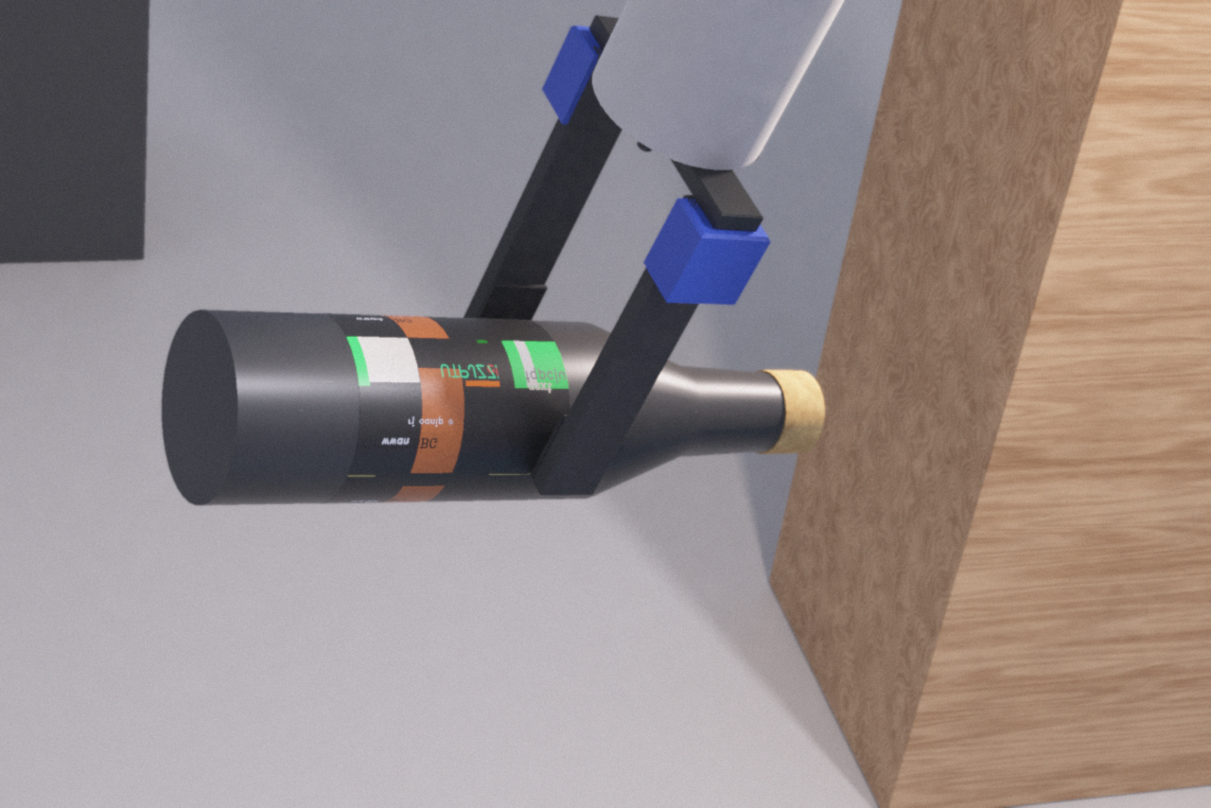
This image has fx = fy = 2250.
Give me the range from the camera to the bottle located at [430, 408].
69.8 cm or so.

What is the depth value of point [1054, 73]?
That's 155.1 cm.

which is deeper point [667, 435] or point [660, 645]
My answer is point [660, 645].

